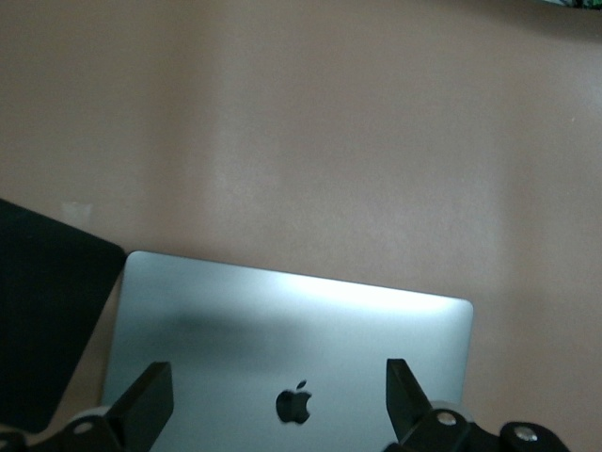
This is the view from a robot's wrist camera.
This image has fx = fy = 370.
the point at (261,307) depth estimate - 0.309 m.
the point at (365,158) z distance from camera - 0.329 m.
measured depth of the point at (14,242) - 0.288 m.
the point at (107,384) camera range - 0.292 m.
distance from camera to the point at (14,115) - 0.292 m.
the point at (310,335) distance to camera - 0.314 m.
the point at (310,335) to the point at (14,242) straight line - 0.252 m.
